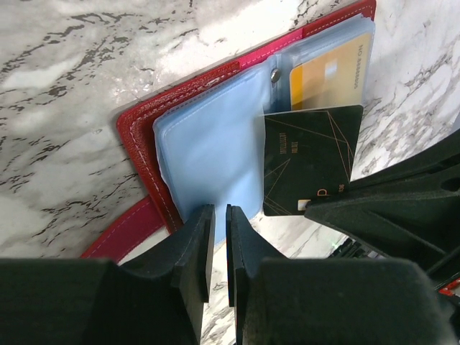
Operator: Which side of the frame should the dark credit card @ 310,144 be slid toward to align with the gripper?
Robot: left
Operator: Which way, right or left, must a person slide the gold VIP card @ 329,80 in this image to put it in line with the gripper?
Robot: left
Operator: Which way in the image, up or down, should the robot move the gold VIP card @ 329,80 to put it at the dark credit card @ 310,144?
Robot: down
